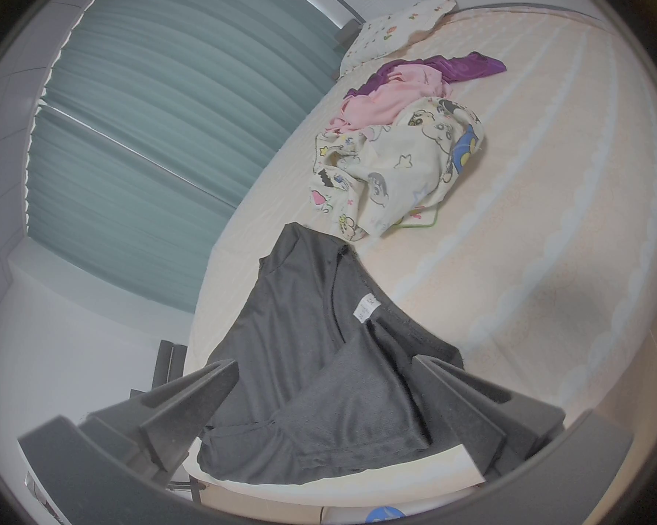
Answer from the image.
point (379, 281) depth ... 20 cm
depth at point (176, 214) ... 140 cm
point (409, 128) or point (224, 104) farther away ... point (224, 104)
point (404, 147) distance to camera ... 17 cm
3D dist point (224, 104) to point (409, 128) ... 157 cm
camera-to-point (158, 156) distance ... 105 cm
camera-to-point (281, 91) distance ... 111 cm
